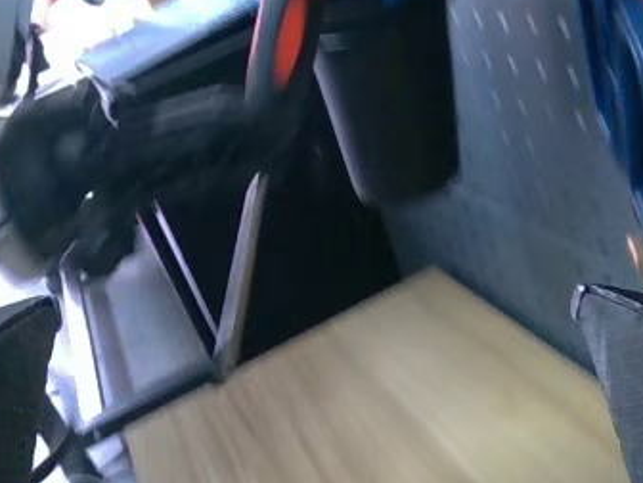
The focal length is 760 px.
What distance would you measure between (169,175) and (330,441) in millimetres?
291

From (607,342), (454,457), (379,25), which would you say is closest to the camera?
(607,342)

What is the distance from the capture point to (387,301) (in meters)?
0.635

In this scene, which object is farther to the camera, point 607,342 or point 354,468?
point 354,468

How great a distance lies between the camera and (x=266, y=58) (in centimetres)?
27.7

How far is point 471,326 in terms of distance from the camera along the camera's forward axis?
0.567 metres

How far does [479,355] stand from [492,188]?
0.385 feet

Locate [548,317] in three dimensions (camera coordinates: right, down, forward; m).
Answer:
(0.150, 0.050, 0.515)

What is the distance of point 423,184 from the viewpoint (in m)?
0.406

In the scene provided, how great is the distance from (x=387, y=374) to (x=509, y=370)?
8.6 cm

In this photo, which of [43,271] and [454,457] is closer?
[43,271]

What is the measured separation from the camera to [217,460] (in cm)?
52.1

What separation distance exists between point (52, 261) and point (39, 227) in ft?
0.048

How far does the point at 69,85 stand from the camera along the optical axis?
0.262 metres

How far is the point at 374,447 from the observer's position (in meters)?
0.486

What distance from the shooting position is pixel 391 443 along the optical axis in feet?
1.590

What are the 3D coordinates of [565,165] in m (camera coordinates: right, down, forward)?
(0.128, -0.040, 0.413)

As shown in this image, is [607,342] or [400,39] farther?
[400,39]

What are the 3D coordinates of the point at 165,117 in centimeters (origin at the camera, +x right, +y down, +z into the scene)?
(-5.7, -4.5, 27.2)

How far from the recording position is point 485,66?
0.442m

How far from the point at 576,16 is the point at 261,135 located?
0.542 ft

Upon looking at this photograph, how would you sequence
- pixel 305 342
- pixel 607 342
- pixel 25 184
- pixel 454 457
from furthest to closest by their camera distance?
pixel 305 342 > pixel 454 457 > pixel 25 184 > pixel 607 342

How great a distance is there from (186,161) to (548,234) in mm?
271
